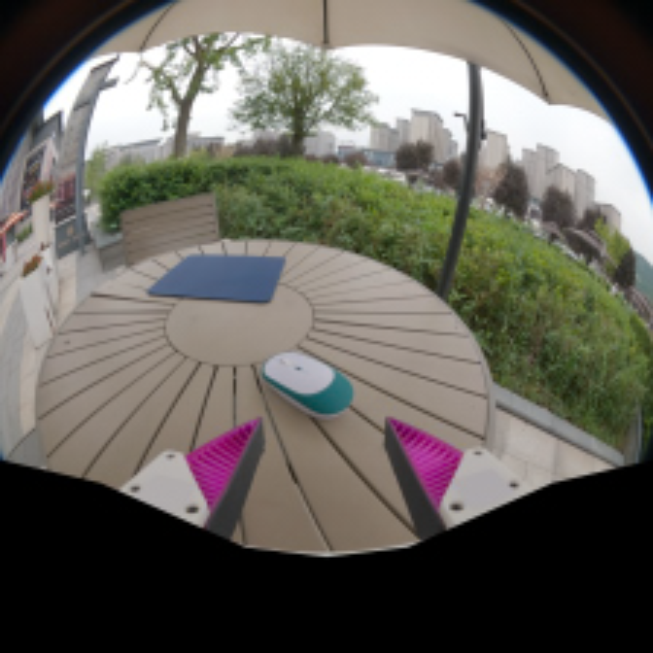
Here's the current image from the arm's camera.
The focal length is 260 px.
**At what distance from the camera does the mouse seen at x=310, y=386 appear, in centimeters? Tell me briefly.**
Along the camera's viewing axis, the mouse seen at x=310, y=386 is 24.1 cm out.

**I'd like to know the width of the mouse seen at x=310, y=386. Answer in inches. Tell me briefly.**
The width across the mouse seen at x=310, y=386 works out to 2.0 in.

